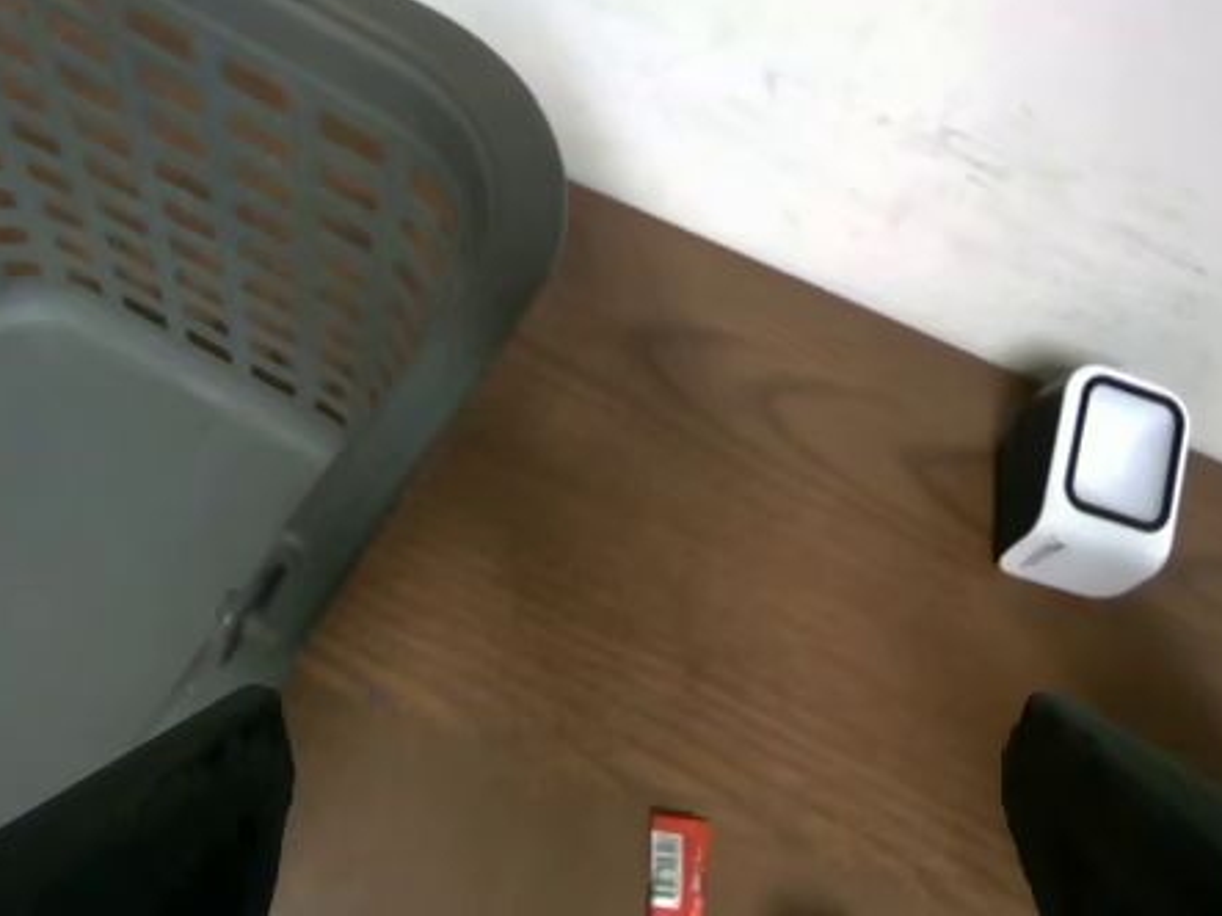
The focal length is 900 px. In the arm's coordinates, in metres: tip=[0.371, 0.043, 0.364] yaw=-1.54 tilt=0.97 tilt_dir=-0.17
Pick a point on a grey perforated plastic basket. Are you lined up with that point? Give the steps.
Grey perforated plastic basket: at (158, 194)
Going straight down, the gripper lands at: (406, 851)
Error right in the picture ≈ -0.143 m
Error up in the picture ≈ 0.247 m
Picture right, in the arm's axes = (cos(yaw), sin(yaw)) = (cos(-1.54), sin(-1.54)) = (0.031, -1.000)
Picture up, in the arm's axes = (-sin(yaw), cos(yaw)) = (1.000, 0.031)
Move = error right * picture right + error up * picture up = -0.143 * (0.031, -1.000) + 0.247 * (1.000, 0.031) = (0.243, 0.151) m
New position = tip + move = (0.371, 0.043) + (0.243, 0.151) = (0.614, 0.194) m
Distance to move = sqrt(0.243^2 + 0.151^2) = 0.286 m
Lined up (within 0.02 m)? 0.286 >= 0.02, so no
